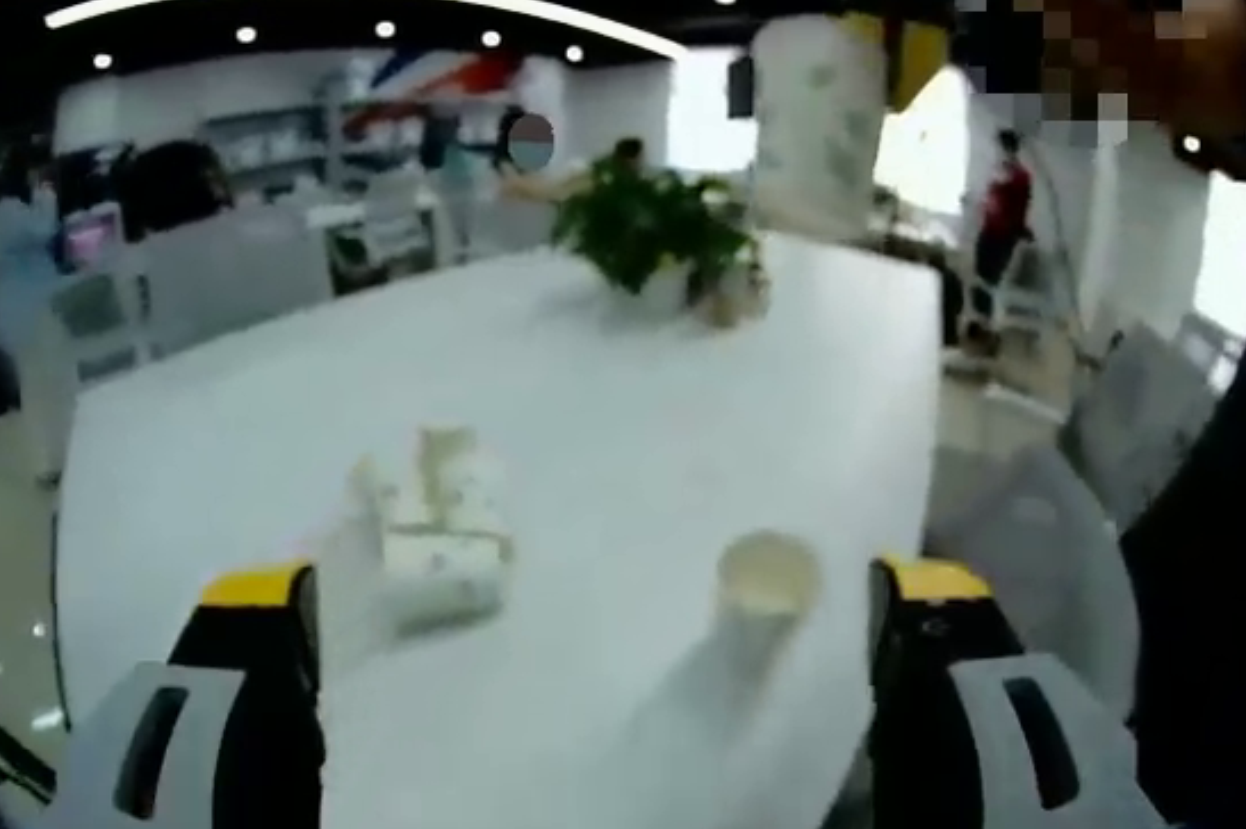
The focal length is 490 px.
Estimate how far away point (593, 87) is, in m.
5.967
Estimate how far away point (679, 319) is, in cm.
93.8
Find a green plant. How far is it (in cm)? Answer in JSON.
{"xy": [634, 222], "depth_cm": 80.2}
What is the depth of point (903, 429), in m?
0.560
